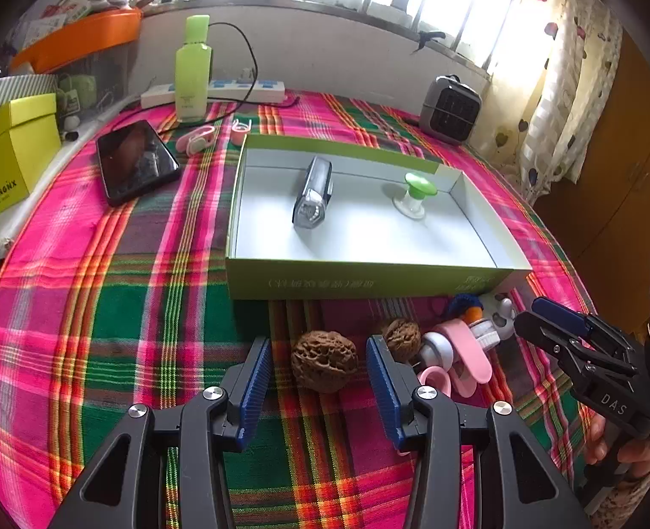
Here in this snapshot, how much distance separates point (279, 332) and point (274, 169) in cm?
15.9

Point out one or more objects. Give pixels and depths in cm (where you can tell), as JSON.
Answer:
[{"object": "yellow box", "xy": [14, 155]}, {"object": "counter", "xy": [127, 318], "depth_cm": 11.8}]

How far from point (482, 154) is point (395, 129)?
454mm

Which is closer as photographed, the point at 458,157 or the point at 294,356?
the point at 294,356

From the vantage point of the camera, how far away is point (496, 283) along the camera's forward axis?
7.17 inches

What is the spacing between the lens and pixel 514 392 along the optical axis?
14.1 centimetres

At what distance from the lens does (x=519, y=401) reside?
0.14 metres

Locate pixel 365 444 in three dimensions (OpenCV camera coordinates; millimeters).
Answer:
(21, 90, 108)

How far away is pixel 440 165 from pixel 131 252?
0.30 metres

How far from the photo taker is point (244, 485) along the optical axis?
0.274ft

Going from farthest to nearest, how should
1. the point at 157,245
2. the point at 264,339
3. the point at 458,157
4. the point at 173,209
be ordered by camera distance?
the point at 458,157 > the point at 173,209 > the point at 157,245 > the point at 264,339

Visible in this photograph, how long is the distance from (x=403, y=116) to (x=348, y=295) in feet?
1.72

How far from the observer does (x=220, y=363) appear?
0.392 feet

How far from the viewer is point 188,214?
177 mm

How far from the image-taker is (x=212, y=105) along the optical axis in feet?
1.10

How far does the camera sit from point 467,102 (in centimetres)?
38.2

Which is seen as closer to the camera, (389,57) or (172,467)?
(172,467)

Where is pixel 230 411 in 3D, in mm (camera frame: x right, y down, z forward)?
(-30, 46, 69)
